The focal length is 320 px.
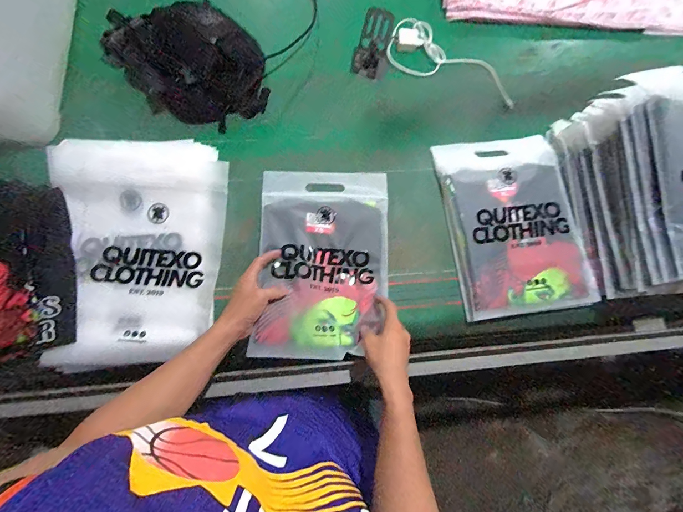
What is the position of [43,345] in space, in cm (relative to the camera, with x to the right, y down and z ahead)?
(-48.5, 14.6, 52.4)

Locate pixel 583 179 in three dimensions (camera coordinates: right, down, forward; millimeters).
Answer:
(469, -148, 624)

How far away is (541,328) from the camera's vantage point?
2.027 feet

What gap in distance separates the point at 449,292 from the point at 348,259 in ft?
0.664

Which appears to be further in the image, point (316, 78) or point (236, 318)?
point (316, 78)

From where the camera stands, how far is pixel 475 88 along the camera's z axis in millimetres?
724

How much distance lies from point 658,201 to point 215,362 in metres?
0.728

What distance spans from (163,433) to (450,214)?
56.5 cm

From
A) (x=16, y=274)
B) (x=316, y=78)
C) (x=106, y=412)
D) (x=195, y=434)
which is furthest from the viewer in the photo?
(x=316, y=78)

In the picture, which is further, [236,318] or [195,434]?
[236,318]

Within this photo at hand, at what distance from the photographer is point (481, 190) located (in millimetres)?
628

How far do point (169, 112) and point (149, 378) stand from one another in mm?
519

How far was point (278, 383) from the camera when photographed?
1.910ft

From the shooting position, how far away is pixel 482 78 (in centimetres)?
71.7

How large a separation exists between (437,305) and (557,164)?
395mm

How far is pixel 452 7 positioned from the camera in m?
0.756

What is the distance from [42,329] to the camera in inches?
20.48

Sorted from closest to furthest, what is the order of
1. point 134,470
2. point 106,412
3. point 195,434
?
point 134,470 → point 195,434 → point 106,412

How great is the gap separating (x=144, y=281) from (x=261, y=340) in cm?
24.3

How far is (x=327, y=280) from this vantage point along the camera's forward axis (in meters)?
0.599

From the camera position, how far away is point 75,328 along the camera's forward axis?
0.539m

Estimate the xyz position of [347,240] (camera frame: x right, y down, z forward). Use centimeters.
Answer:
(1.2, -3.0, 62.1)
